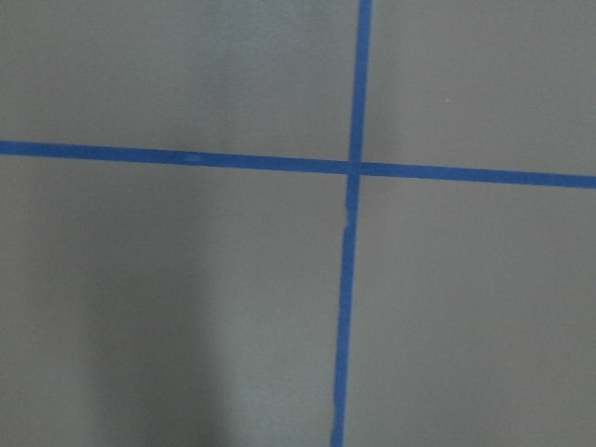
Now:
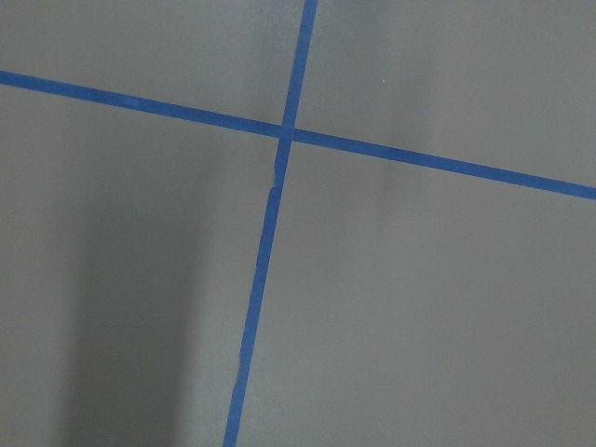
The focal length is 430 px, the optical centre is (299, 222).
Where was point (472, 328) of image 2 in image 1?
[561, 339]
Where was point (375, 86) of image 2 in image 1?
[437, 106]
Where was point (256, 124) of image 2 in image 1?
[321, 162]
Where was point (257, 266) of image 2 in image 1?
[340, 307]
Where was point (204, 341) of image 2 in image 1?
[296, 389]
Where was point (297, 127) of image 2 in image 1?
[363, 160]
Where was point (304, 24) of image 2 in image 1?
[357, 52]
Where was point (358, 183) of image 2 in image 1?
[431, 209]
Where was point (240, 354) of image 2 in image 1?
[334, 397]
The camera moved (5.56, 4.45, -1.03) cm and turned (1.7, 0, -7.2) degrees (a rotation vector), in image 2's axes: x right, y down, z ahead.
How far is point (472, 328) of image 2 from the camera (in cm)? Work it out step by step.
Match in image 1: (561, 339)
Lens distortion: small
Corrected for the turn = (561, 339) rotated by (-1.7, 0, 7.2) degrees = (546, 385)
Parallax in x = 546 - 472 = 74 px
Pixels from centre = 546 - 299 = 247 px
Depth = (focal length · move right - pixels from centre · move ahead) / parallax = (430 · 5.56 - 247 · (-1.03)) / 74 = (2390.8 - (-254.41)) / 74 = 2645.21 / 74 = 35.7 cm
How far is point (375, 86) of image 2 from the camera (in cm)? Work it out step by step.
Match in image 1: (437, 106)
Lens distortion: small
Corrected for the turn = (437, 106) rotated by (-1.7, 0, 7.2) degrees = (449, 138)
Parallax in x = 449 - 375 = 74 px
Pixels from centre = 449 - 299 = 150 px
Depth = (focal length · move right - pixels from centre · move ahead) / parallax = (430 · 5.56 - 150 · (-1.03)) / 74 = (2390.8 - (-154.5)) / 74 = 2545.3 / 74 = 34.4 cm
